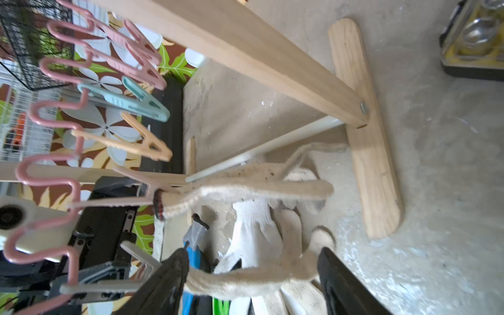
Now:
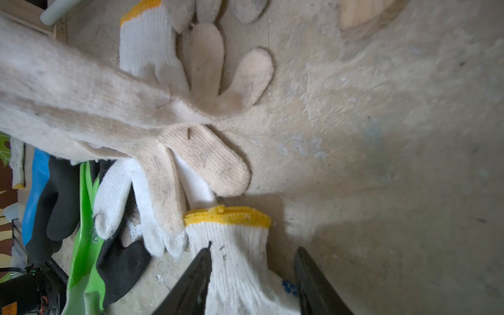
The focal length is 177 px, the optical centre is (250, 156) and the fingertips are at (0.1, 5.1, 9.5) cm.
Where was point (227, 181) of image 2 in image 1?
[318, 311]
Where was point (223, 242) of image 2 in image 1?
out of view
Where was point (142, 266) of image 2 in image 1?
out of view
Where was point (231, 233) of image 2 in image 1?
out of view
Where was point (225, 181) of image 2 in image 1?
[317, 311]
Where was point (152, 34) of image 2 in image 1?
[256, 205]
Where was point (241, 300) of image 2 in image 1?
out of view
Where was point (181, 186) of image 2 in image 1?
[287, 309]
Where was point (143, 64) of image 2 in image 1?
[252, 222]
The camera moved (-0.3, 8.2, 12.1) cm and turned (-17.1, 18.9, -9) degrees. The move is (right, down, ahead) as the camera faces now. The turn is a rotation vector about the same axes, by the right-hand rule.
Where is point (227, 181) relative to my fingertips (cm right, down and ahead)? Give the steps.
Same point in image 1: (318, 311)
Lens distortion: small, but non-square pixels can throw off triangulation
Depth ≈ 12.1 cm
Right of the camera = (x - centre x) * depth / focal length = (227 - 250) * 12.1 / 177 = -1.6 cm
Down from the camera = (y - centre y) * depth / focal length = (181 - 156) * 12.1 / 177 = 1.7 cm
Offset = (right, down, depth) - fingertips = (-1.6, 1.7, 12.1) - (0.1, 5.1, 9.5) = (-1.7, -3.4, 2.6) cm
If I closed now, would that point be between the fingertips? no
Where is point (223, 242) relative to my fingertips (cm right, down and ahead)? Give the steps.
Same point in image 1: out of view, so can't triangulate
Depth ≈ 10.8 cm
Right of the camera ≈ -1.7 cm
Down from the camera ≈ 4.9 cm
Offset = (right, down, depth) - fingertips = (-1.7, 4.9, 10.8) - (0.1, 5.1, 9.5) = (-1.8, -0.2, 1.3) cm
If I closed now, would that point be between the fingertips? maybe
